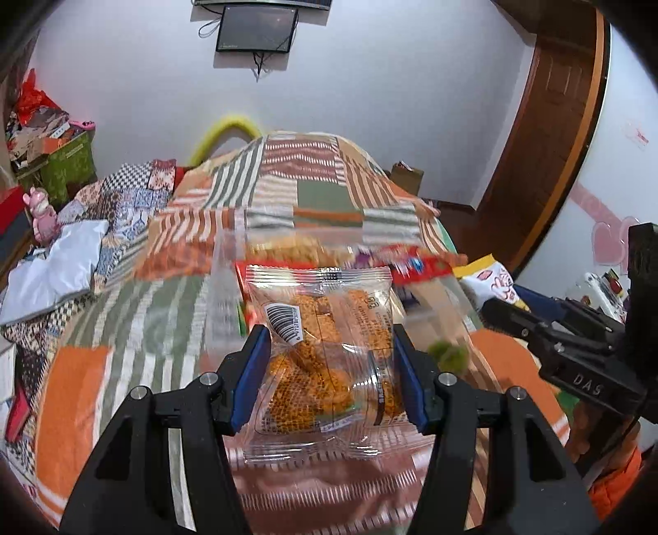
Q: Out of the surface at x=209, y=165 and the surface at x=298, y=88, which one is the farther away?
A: the surface at x=298, y=88
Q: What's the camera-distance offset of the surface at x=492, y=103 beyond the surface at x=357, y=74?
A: around 24.5 cm
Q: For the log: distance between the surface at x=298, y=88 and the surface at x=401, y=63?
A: around 68.4 cm
